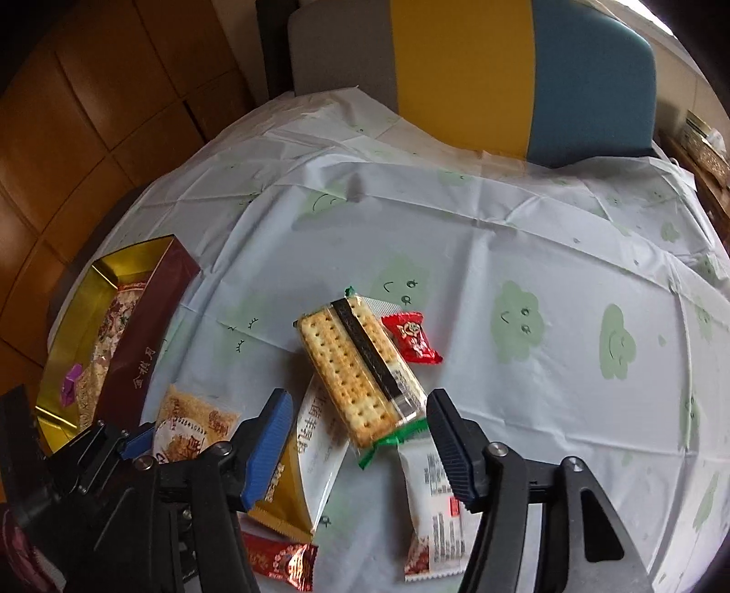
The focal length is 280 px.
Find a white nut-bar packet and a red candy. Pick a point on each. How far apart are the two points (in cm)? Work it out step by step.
White nut-bar packet: at (445, 530), depth: about 11.6 cm
Red candy: at (414, 346), depth: about 17.2 cm
Gap in the image plane: about 9.9 cm
Depth gap = 17.2 - 11.6 = 5.6 cm
Distance = sqrt(gap in the image plane^2 + depth gap^2) = sqrt(9.9^2 + 5.6^2) = 11.4 cm
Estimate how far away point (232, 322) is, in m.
0.22
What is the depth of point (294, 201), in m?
0.27
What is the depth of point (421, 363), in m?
0.18
